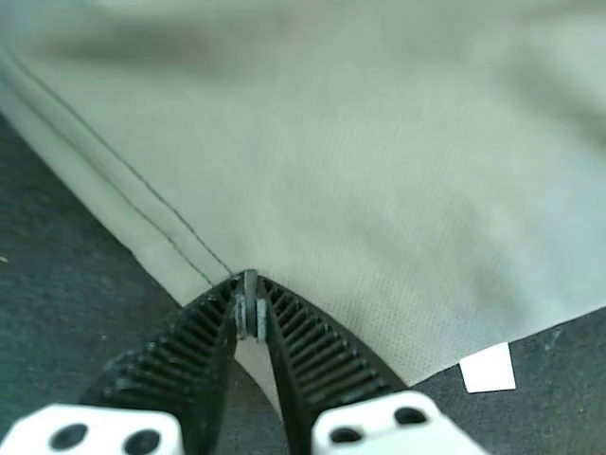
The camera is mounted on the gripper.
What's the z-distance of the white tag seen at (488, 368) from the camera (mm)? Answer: It's roughly 165 mm from the lens.
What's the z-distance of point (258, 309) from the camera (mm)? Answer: It's roughly 131 mm from the lens.
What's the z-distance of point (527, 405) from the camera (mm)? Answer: It's roughly 174 mm from the lens.
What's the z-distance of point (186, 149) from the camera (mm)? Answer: It's roughly 143 mm from the lens.
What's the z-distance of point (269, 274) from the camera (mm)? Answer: It's roughly 145 mm from the lens.
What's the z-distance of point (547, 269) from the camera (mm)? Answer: It's roughly 148 mm from the lens.
